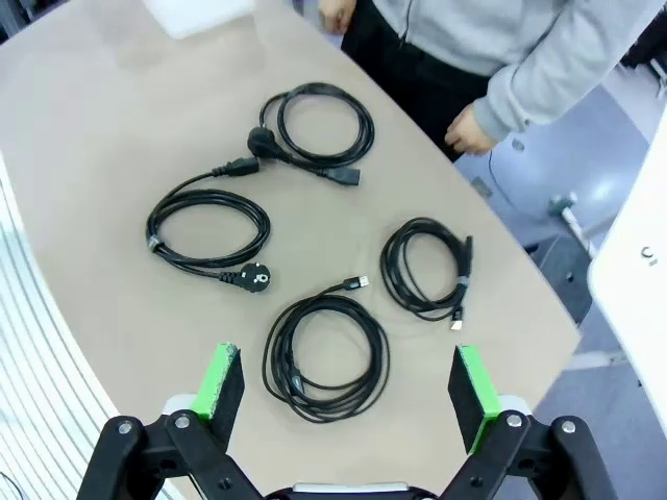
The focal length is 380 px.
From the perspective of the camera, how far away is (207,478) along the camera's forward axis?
0.238ft

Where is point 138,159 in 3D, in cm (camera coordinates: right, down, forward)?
(-28.2, -14.1, 48.0)

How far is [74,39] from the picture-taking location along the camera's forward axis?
0.522 m

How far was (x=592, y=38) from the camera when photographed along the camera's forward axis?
38.6 centimetres

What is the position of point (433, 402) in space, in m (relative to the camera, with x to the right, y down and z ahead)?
(0.130, 0.190, 0.462)

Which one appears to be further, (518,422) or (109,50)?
(109,50)

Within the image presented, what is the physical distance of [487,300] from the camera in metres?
0.519

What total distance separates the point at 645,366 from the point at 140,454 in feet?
2.779

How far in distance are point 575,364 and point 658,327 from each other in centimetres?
32.1

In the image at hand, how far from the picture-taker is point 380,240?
51.3 cm

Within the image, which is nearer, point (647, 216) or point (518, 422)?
point (518, 422)

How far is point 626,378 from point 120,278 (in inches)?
88.32

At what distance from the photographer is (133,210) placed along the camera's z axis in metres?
0.459

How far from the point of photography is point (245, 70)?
55.6cm

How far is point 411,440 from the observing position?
0.442 m

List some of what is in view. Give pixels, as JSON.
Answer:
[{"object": "cables", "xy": [254, 275]}]

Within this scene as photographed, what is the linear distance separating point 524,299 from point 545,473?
1.660ft

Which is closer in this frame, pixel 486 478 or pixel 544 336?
pixel 486 478
